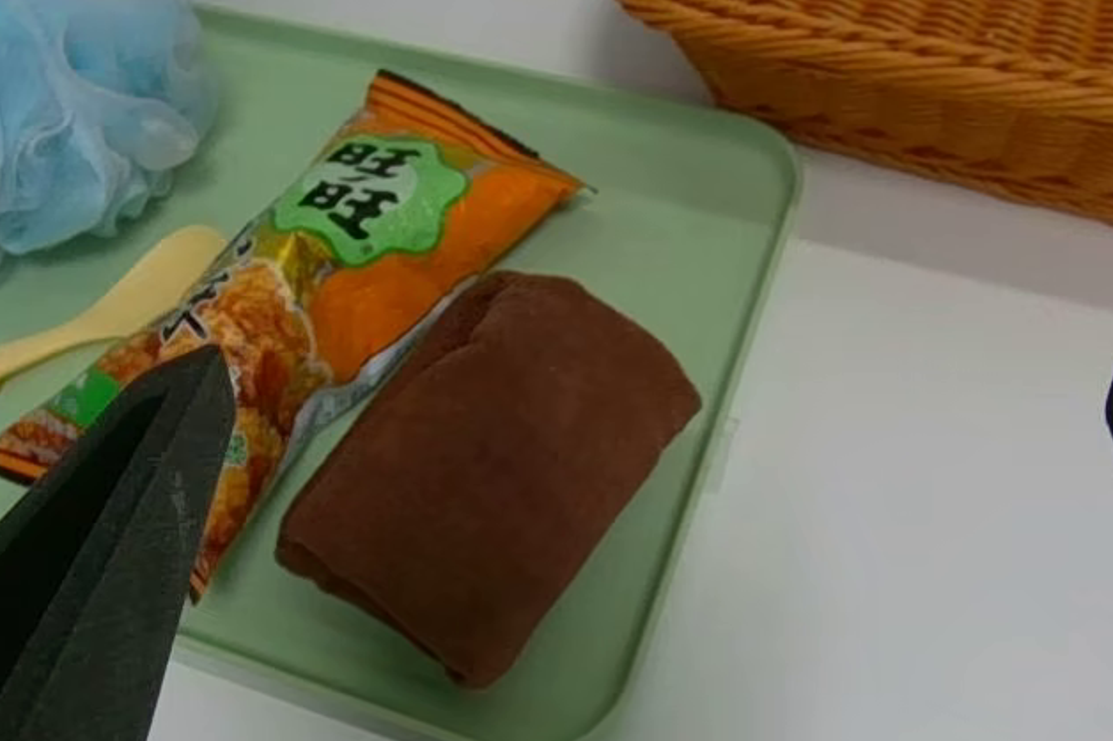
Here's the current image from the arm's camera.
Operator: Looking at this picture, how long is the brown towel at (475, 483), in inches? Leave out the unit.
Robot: 4.6
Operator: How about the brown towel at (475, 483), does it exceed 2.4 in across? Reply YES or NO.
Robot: YES
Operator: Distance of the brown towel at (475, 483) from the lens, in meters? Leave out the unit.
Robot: 0.333
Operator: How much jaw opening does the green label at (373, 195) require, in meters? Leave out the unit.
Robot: 0.051
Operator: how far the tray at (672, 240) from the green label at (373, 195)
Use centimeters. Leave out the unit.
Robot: 12.0
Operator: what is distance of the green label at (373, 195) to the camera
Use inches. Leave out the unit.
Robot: 15.6
